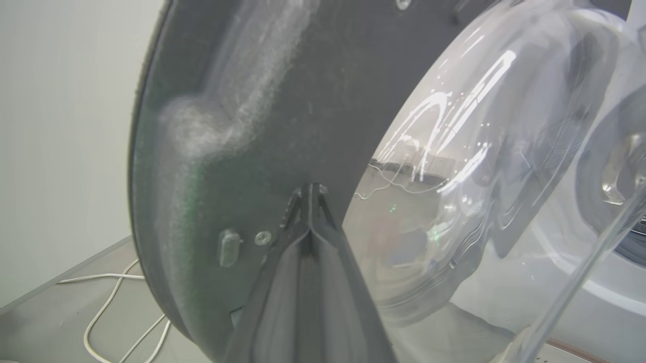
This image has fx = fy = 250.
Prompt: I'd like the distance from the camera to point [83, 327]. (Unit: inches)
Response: It's roughly 21.5 inches from the lens.

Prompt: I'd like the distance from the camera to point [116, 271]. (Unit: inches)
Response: It's roughly 26.7 inches from the lens.

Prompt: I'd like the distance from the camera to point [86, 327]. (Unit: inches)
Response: It's roughly 21.6 inches from the lens.

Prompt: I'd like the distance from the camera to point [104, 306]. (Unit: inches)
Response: It's roughly 23.2 inches from the lens.

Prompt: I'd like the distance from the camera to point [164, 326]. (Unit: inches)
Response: It's roughly 21.8 inches from the lens.

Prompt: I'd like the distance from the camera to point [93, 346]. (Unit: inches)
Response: It's roughly 20.1 inches from the lens.

